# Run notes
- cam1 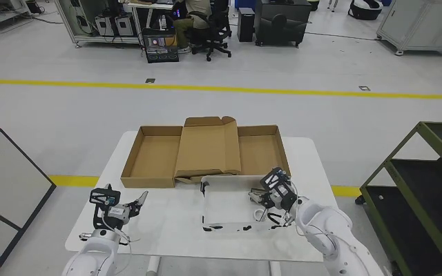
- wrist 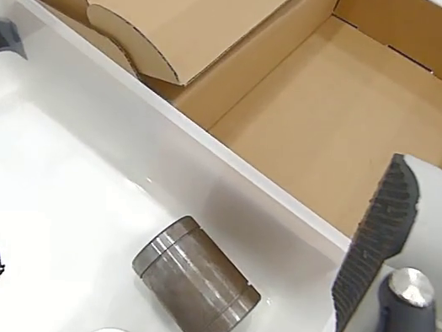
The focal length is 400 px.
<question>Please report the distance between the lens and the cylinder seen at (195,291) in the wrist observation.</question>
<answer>0.241m</answer>
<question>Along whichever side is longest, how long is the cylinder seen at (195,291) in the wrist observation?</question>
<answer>0.072m</answer>
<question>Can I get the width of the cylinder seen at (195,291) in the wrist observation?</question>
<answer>0.050m</answer>
